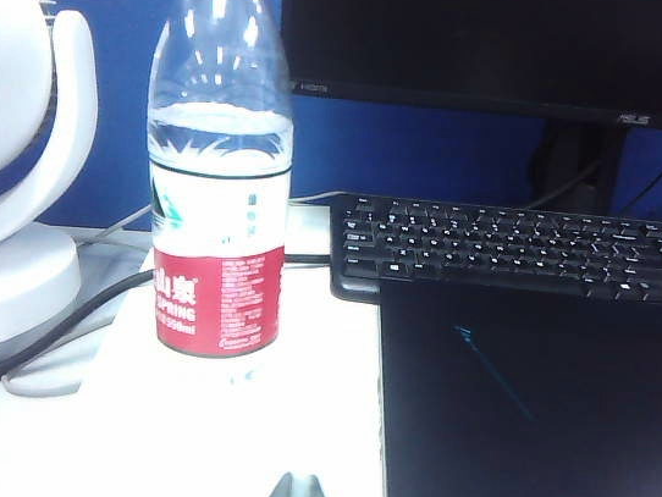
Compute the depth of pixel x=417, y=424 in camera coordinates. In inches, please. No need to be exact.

Roughly 10 in.

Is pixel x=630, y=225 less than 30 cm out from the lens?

No.

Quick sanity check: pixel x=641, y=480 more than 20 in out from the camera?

No.

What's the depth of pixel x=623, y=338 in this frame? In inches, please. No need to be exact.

Roughly 13 in.

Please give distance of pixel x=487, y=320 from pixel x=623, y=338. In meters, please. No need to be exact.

Roughly 0.08 m.

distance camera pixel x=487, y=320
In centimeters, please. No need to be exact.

Roughly 35 cm.

